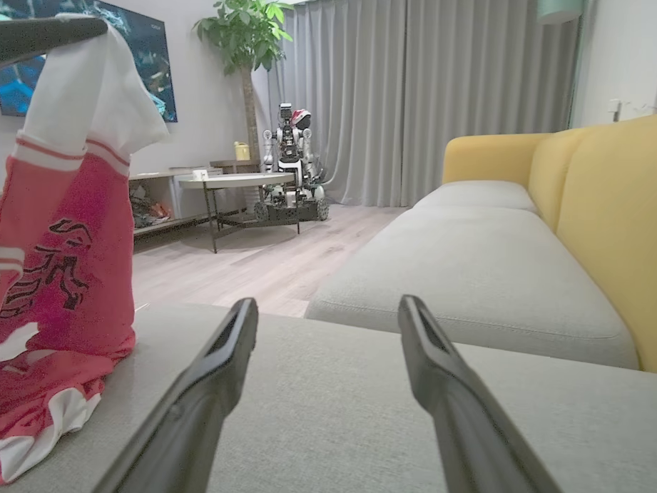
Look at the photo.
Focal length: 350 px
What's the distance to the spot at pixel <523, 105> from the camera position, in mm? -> about 3282mm
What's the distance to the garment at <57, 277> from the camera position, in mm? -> about 341mm
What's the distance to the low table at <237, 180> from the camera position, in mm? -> about 2201mm
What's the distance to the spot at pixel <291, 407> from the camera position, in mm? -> about 310mm
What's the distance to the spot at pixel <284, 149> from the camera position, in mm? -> about 3086mm
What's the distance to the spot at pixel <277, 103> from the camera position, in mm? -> about 4292mm
